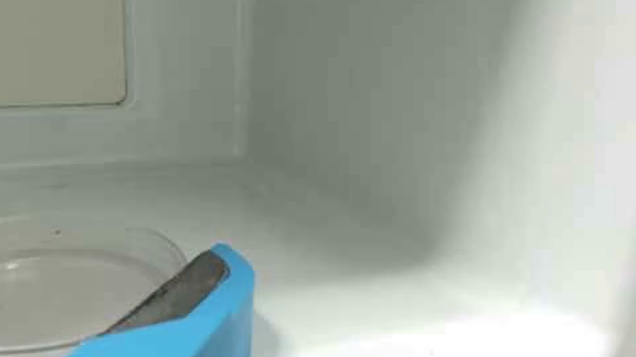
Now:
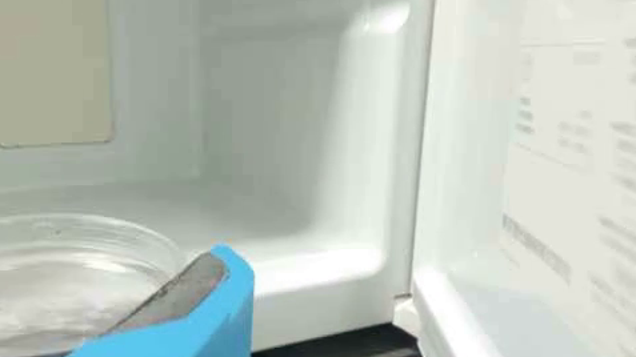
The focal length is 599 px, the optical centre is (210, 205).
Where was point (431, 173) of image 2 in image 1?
out of view
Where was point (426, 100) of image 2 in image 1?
out of view
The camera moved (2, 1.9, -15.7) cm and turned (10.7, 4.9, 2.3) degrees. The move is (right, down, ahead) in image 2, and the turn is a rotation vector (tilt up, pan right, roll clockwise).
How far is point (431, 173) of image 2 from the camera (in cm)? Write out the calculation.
Same point in image 1: out of view, so can't triangulate
Depth ≈ 29.9 cm
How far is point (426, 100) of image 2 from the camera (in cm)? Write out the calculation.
Same point in image 1: out of view, so can't triangulate
Depth ≈ 29.7 cm
